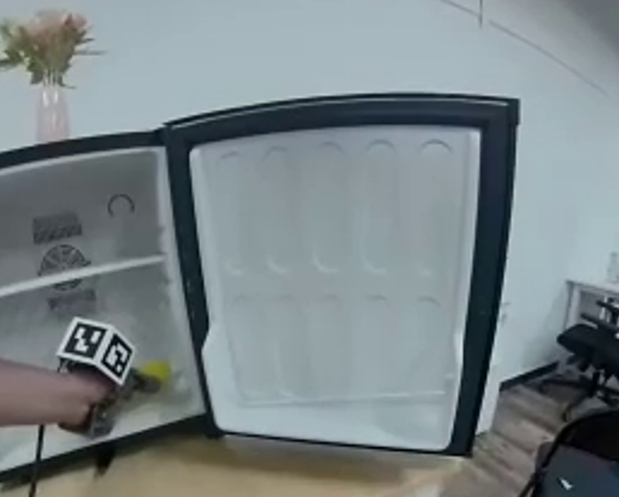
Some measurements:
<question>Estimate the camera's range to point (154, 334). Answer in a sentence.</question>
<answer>Seen from the camera, point (154, 334) lies at a depth of 69.9cm.</answer>
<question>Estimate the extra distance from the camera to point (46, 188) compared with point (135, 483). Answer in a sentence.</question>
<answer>The front-to-back separation from point (135, 483) back to point (46, 188) is 12.0cm.</answer>
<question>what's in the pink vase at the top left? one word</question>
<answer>Flowers</answer>
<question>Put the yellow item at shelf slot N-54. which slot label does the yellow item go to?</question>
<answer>It goes to shelf slot N-54.</answer>
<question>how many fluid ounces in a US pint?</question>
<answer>16 fluid ounces</answer>
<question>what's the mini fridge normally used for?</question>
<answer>It keeps food and drinks cold.</answer>
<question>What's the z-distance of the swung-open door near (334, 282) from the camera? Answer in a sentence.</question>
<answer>The z-distance from the camera to the swung-open door near (334, 282) is 45.2cm.</answer>
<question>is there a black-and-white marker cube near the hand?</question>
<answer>Yes, there's a marker cube right by the hand.</answer>
